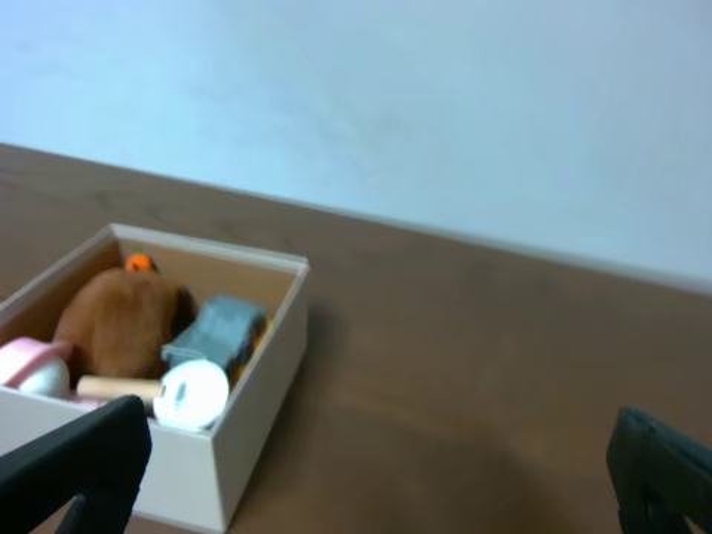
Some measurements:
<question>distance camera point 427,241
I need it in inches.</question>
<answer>25.9 inches</answer>
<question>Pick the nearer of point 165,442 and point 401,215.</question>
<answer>point 165,442</answer>
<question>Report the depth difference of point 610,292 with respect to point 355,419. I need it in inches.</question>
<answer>7.2 inches</answer>
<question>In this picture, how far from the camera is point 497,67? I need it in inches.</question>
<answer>21.7 inches</answer>
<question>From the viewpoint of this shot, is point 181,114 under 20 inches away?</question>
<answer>no</answer>
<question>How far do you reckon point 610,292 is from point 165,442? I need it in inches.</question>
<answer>21.1 inches</answer>
